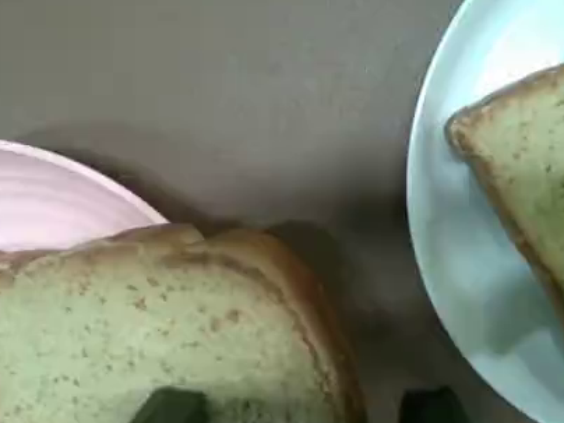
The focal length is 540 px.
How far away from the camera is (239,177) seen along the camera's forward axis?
19.7 centimetres

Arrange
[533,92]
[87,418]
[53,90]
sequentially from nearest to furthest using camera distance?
[533,92] → [87,418] → [53,90]

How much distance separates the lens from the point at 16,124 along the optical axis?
21.2 cm

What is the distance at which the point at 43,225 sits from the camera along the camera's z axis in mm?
202

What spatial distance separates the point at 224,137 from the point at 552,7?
0.116 meters

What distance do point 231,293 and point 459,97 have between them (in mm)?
93

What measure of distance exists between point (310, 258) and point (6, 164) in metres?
0.105

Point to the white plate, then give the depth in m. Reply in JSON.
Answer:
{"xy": [458, 243], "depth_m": 0.171}

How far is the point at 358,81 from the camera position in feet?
0.605

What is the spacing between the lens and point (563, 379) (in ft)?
0.549

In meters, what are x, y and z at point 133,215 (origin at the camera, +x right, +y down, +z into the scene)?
(-0.047, 0.002, 0.179)

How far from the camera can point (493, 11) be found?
160mm

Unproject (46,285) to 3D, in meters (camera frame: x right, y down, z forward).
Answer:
(-0.071, 0.023, 0.172)

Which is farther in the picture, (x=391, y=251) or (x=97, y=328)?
(x=391, y=251)

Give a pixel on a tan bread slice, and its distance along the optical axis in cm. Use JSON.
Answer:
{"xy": [141, 327], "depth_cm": 16.0}

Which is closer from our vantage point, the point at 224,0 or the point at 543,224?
the point at 543,224

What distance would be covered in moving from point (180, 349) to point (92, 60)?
111 millimetres

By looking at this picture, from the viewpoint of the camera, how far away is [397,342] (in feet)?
0.633

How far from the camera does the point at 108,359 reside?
168 mm
